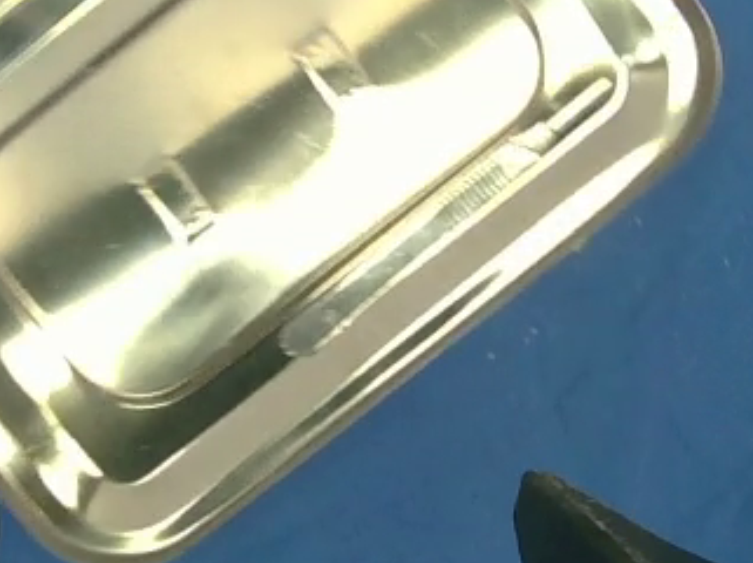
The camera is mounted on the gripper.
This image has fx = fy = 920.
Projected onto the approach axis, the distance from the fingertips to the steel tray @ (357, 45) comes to 0.161 metres.
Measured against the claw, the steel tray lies right.
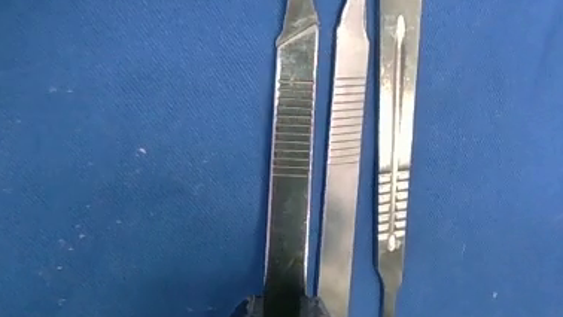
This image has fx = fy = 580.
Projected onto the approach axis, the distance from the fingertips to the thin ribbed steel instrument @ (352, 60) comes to 0.040 metres.
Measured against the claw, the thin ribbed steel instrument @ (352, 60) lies right.
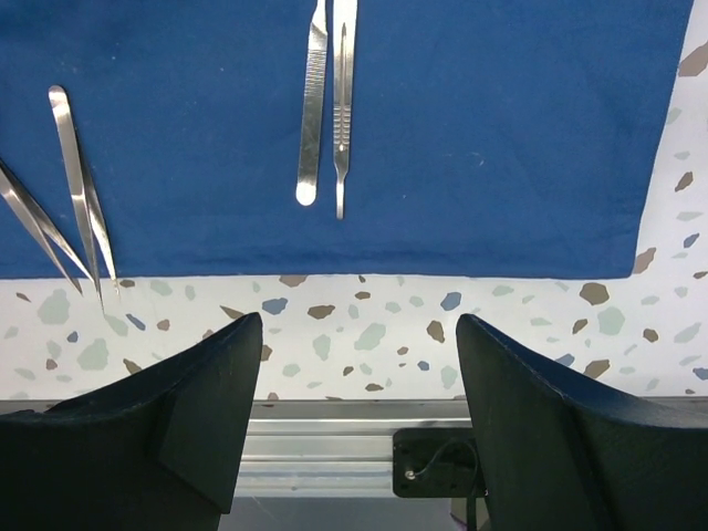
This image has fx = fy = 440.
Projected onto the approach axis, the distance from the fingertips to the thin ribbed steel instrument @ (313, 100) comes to 0.140 metres.
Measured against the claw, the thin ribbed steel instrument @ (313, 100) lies left.
